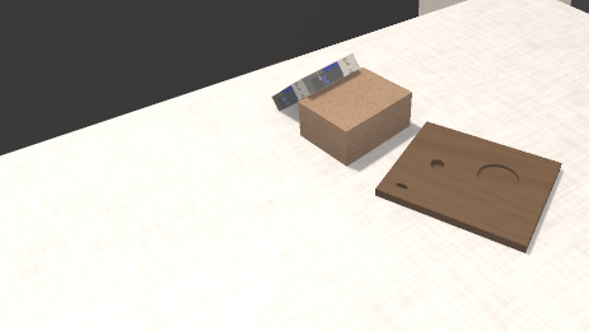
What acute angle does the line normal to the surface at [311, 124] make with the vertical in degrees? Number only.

90

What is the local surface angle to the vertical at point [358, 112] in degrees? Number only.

90

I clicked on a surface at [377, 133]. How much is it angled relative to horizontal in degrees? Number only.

90

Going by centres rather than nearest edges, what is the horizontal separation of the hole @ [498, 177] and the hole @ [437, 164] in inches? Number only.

2

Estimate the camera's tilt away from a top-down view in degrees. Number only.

49

